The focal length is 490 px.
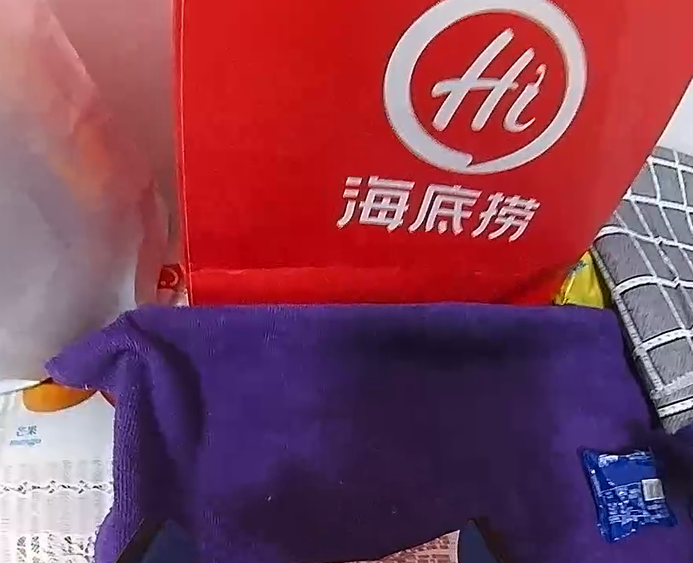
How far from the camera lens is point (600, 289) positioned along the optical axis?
29.1cm

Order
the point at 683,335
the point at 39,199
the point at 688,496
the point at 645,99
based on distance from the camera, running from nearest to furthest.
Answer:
the point at 39,199 < the point at 645,99 < the point at 688,496 < the point at 683,335

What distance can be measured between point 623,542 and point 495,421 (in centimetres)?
10.2

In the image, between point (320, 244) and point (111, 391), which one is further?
point (320, 244)

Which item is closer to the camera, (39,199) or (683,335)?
(39,199)

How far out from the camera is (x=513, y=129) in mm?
188

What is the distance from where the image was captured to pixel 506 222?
0.23 meters

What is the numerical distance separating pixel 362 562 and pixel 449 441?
0.08 meters

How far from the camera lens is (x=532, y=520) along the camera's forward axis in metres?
0.21

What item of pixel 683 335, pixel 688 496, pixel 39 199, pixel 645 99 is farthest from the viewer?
pixel 683 335

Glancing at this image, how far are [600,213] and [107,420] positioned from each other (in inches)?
10.90

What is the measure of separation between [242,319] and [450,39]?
15.0 cm

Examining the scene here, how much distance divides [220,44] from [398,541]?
20.6 centimetres

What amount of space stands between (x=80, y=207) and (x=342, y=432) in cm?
15.6

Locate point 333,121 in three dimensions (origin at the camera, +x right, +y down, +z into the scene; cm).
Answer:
(-0.4, -6.0, 17.5)

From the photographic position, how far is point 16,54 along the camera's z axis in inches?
5.01

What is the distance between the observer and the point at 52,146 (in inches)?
6.03

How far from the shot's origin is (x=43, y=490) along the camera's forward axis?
0.563 ft

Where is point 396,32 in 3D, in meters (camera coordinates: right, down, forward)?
(0.018, -0.087, 0.151)

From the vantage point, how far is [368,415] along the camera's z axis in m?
0.23

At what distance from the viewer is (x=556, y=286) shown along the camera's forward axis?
0.948 ft

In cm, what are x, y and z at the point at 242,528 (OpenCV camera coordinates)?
(-4.4, 10.1, 18.0)
